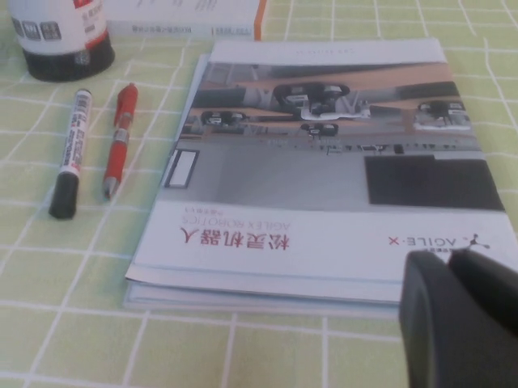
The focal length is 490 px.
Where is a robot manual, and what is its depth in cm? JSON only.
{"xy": [324, 170], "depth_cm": 33.1}
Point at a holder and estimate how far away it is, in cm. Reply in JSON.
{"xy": [61, 41], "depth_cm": 42.6}
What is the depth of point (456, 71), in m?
0.446
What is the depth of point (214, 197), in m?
0.313
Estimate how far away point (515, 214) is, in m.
0.312
